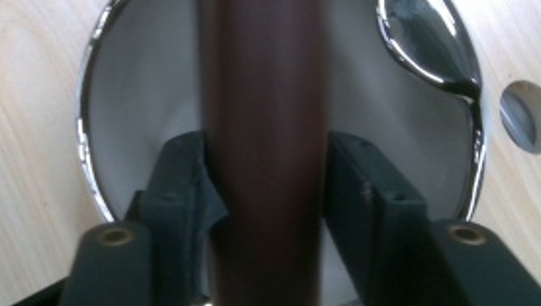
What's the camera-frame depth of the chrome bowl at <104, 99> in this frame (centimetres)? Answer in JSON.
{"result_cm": 13.5}
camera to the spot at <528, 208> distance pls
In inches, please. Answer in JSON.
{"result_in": 11.0}
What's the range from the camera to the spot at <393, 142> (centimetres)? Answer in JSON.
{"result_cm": 13.3}
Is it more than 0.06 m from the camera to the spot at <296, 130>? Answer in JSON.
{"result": true}
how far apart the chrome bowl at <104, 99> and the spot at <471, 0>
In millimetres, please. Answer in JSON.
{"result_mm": 263}
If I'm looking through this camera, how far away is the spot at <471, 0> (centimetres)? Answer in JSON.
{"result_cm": 29.7}
